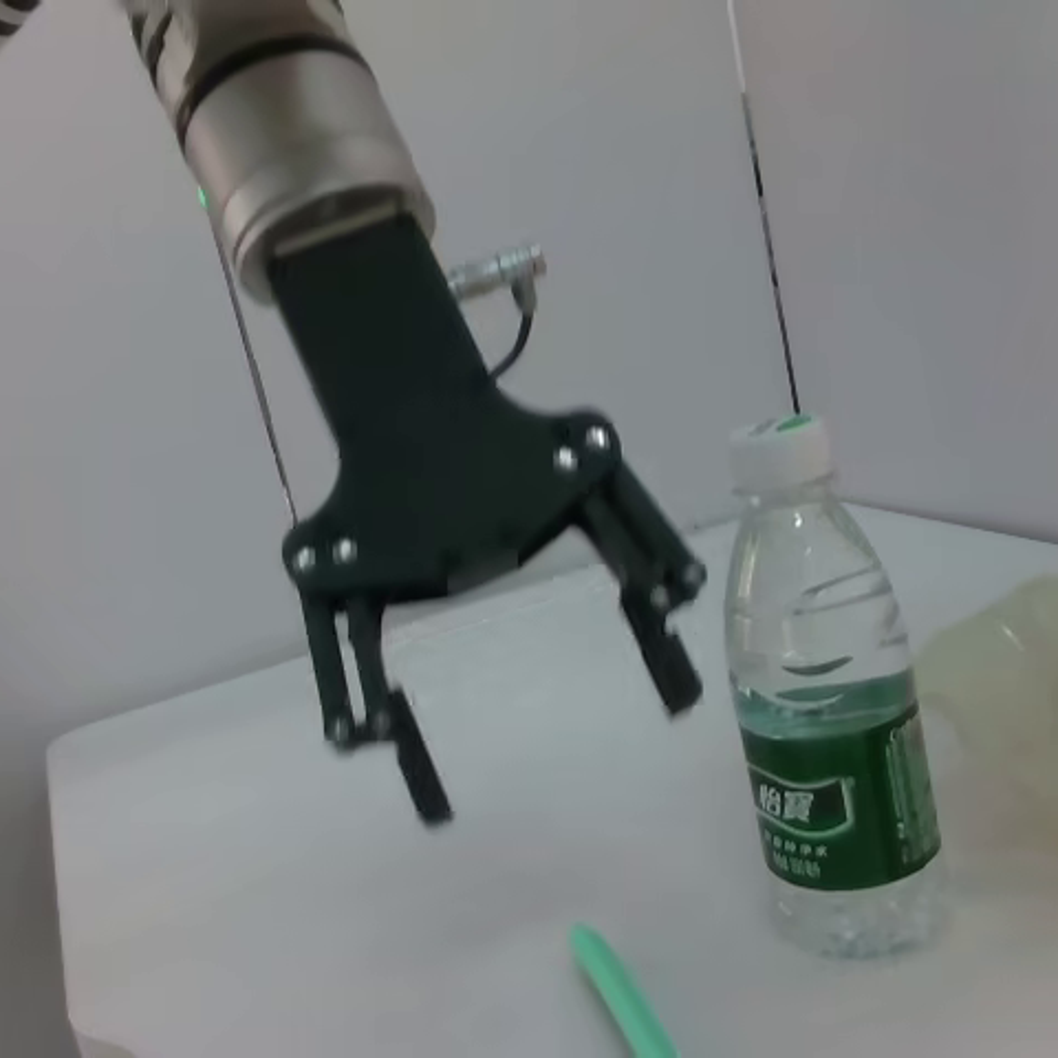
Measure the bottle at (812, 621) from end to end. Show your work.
Actual size ≈ 17.8 cm
Edges: (779, 419), (868, 956)
Size in pixels = √((868 − 779)² + (956 − 419)²) = 544 px
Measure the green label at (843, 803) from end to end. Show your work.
Actual size ≈ 5.6 cm
Edges: (758, 816), (930, 790)
Size in pixels = √((930 − 758)² + (816 − 790)²) = 174 px
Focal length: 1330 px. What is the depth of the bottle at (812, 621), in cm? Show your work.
Depth = focal length × actual size / size in pixels = 1330 × 17.8 / 544 = 43.5 cm
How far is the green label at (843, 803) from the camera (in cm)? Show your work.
Depth = focal length × actual size / size in pixels = 1330 × 5.6 / 174 = 42.8 cm
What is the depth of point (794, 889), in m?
0.45
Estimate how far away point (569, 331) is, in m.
1.01
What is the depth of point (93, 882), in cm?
64.5
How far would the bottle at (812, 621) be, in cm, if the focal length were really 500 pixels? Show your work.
Depth = focal length × actual size / size in pixels = 500 × 17.8 / 544 = 16.4 cm
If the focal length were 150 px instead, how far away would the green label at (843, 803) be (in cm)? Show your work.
Depth = focal length × actual size / size in pixels = 150 × 5.6 / 174 = 4.8 cm
